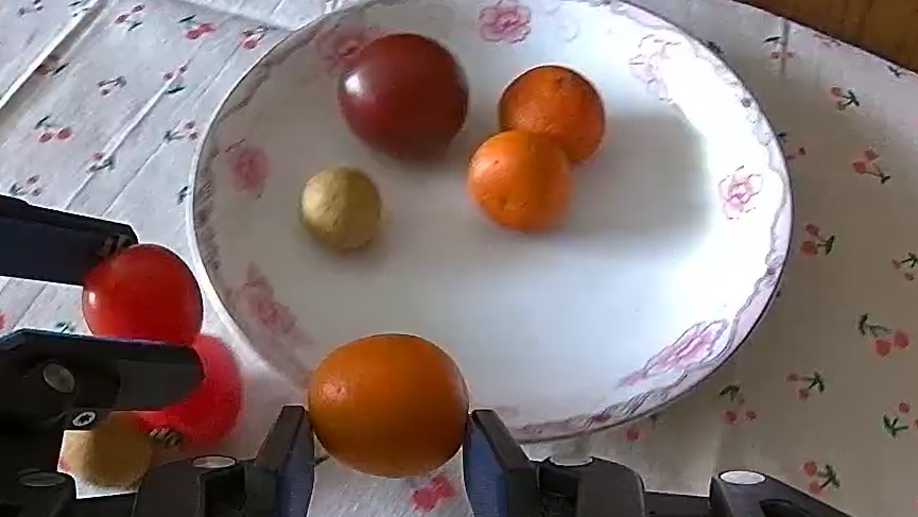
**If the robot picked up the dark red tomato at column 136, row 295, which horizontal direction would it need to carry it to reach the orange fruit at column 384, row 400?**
Right

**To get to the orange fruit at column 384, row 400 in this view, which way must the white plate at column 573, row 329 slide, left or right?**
Left

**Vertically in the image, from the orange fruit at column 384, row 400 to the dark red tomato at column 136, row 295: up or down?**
Up

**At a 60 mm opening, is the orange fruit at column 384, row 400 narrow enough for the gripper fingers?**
Yes

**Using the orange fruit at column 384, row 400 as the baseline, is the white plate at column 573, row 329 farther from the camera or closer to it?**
Farther

